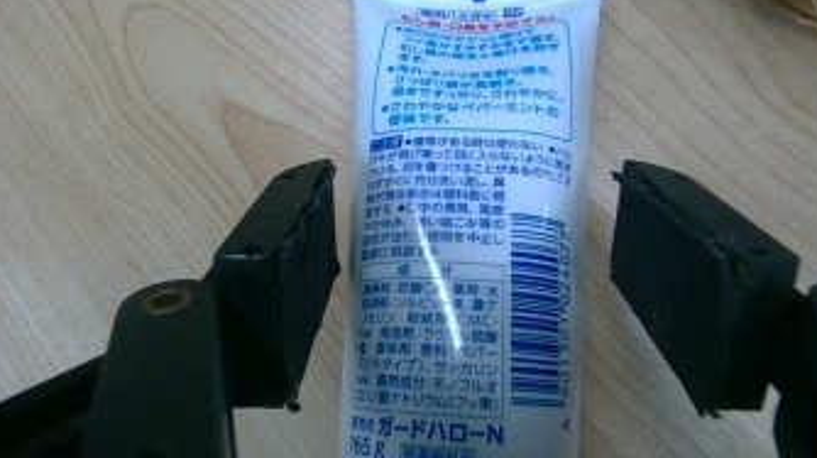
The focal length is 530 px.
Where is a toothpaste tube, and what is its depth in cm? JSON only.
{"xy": [468, 226], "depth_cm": 9.4}
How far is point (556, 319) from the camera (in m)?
0.09
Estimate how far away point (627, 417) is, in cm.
11.0
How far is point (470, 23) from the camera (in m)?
0.12
